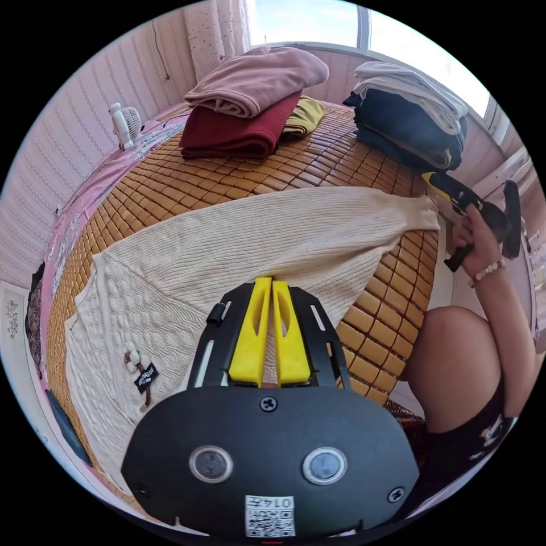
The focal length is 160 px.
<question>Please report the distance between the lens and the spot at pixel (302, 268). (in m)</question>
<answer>The camera is 0.196 metres from the spot at pixel (302, 268).</answer>
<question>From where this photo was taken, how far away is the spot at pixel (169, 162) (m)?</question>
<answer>Roughly 0.324 metres.</answer>
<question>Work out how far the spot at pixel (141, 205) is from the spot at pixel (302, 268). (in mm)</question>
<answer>Estimated: 397 millimetres.</answer>
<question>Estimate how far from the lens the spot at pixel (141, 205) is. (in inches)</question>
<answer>I'd estimate 11.0 inches.</answer>
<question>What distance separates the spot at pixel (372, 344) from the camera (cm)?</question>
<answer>Roughly 17.6 centimetres from the viewpoint.</answer>
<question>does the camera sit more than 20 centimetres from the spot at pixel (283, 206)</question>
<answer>yes</answer>
